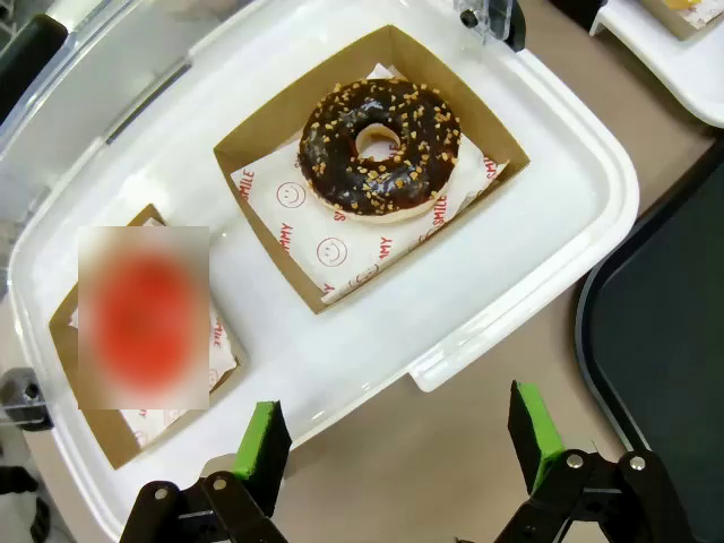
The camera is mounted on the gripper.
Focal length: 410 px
distance from camera to the chocolate donut at (x=423, y=154) in inches? Roughly is fine. Digits only.
8
Measure the straight-line distance from the white tray at (x=499, y=295) to the spot at (x=422, y=170). I need it in inches. Roughly is fine. Digits only.
3
Could you work out the distance between the chocolate donut at (x=423, y=154) and the spot at (x=130, y=487) in inches? Roughly is fine. Digits only.
12
Is the white tray at (x=499, y=295) more distant from the camera than 20 in?
No.
Tell me how far into the scene the spot at (x=130, y=487) sits, measured from the camera. I need it in inches. Roughly is fine. Digits only.
10
How far into the scene is the spot at (x=23, y=230), counting from the camera in inches? Roughly is fine. Digits only.
12
How far into the scene is the spot at (x=209, y=386), counting from the camera in inches? Roughly is fine. Digits only.
10
How far away does the spot at (x=537, y=223) sit from the point where this was shot in inches? Roughly is fine. Digits only.
9
